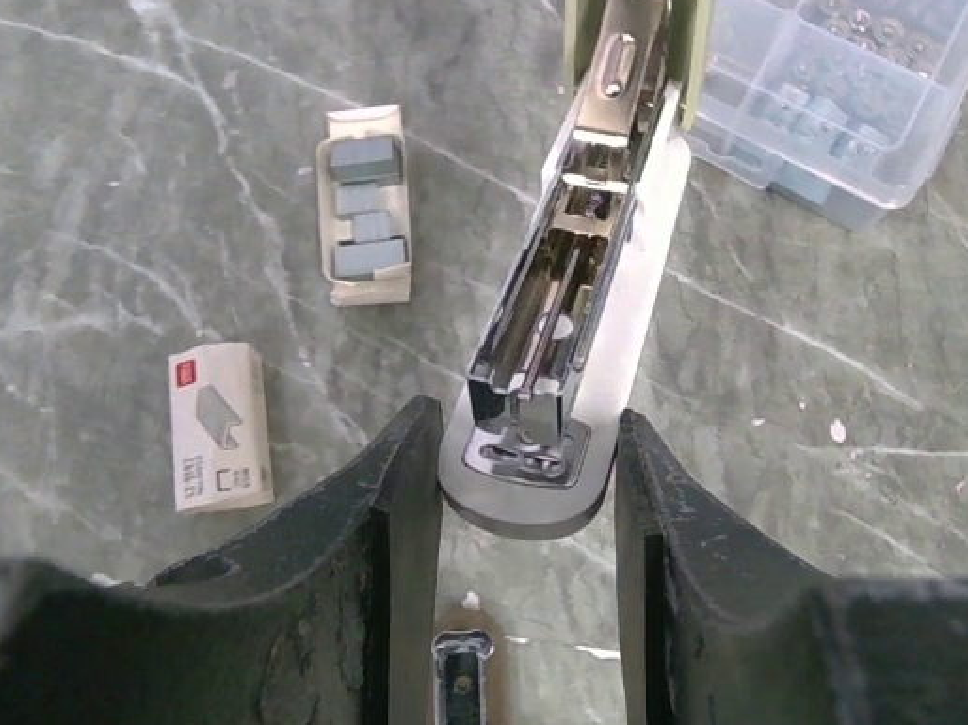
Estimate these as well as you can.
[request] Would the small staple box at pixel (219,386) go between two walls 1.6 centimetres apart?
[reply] Nope
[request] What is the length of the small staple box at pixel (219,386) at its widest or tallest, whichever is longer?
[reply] 5.6 centimetres
